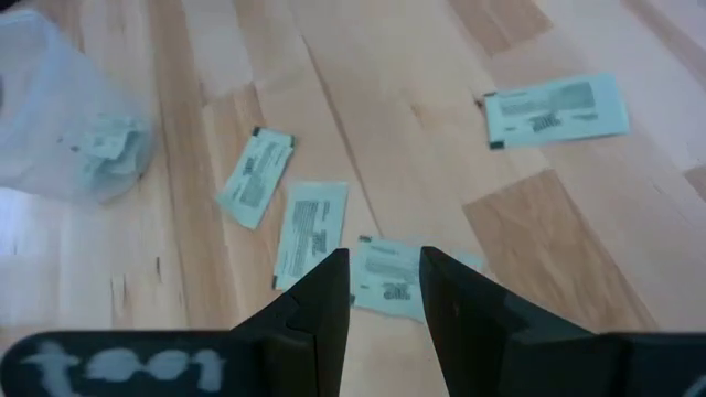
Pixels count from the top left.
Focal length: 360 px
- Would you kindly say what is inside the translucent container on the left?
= Small pale packets
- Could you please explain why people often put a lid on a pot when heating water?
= A lid keeps heat and steam in, so the water boils faster.
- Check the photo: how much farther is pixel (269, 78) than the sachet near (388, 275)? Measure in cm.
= 7.3
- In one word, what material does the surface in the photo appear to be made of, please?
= Wood
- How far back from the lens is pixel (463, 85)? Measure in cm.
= 20.2
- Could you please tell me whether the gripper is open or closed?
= It is open
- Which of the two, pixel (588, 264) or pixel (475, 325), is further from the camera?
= pixel (588, 264)
